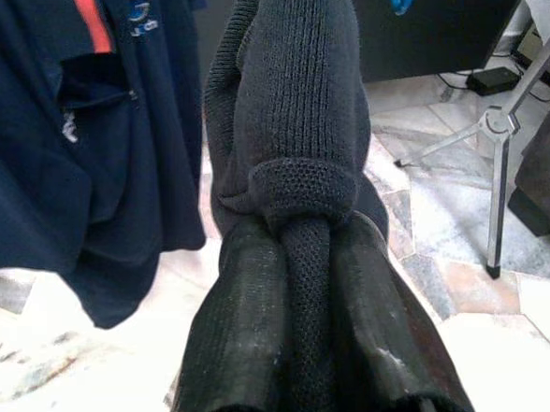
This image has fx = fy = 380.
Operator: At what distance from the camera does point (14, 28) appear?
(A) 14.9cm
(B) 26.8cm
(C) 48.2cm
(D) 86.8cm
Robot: B
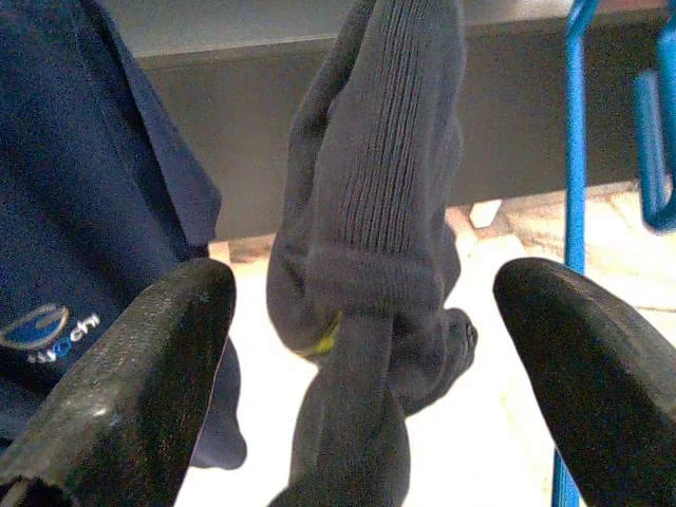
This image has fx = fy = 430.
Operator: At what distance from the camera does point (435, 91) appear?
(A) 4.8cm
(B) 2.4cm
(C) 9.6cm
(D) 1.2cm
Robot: C
